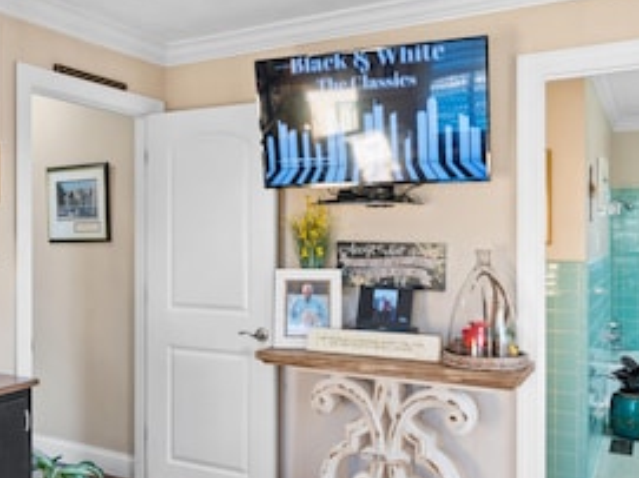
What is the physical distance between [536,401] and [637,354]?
3.57m

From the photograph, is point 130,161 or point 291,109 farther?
point 130,161

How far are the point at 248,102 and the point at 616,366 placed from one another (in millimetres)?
3862

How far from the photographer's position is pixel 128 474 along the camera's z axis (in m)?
3.89

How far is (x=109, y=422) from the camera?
3.96 meters

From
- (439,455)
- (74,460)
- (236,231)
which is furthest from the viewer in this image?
(74,460)

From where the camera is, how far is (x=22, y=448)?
2272mm

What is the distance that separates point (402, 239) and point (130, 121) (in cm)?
174

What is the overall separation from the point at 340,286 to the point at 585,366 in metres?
1.60

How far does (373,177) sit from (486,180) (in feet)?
1.56

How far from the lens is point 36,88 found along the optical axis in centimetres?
293

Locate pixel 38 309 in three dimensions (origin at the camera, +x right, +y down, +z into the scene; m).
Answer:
(-1.75, 0.44, 4.21)

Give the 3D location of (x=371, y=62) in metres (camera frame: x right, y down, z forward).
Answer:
(0.22, -0.77, 2.98)

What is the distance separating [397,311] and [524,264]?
1.90ft

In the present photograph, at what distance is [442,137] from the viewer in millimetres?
2870

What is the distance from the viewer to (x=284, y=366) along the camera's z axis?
10.1 feet

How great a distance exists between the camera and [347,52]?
3.04m

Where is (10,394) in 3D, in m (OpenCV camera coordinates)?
(-1.02, 0.51, 2.23)

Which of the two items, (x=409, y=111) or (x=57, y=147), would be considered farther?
(x=57, y=147)

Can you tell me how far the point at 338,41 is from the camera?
3236 millimetres

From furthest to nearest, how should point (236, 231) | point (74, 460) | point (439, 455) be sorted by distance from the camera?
point (74, 460)
point (236, 231)
point (439, 455)

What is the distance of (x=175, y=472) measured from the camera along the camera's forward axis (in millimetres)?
3547

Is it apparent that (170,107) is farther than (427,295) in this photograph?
Yes
